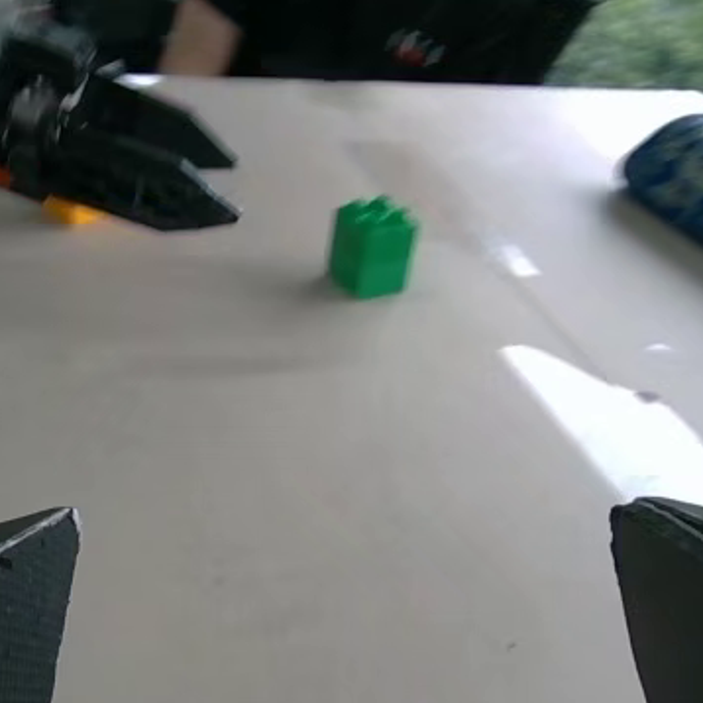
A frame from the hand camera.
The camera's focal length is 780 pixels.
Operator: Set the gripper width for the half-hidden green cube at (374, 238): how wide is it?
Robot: It's about 38mm across.
